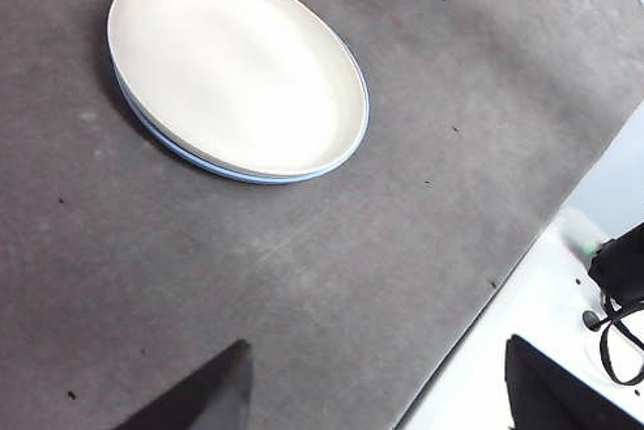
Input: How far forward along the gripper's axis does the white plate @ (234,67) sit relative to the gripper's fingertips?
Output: ~0.396 metres
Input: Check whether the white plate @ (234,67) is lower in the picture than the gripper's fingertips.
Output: no
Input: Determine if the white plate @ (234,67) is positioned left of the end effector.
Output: yes
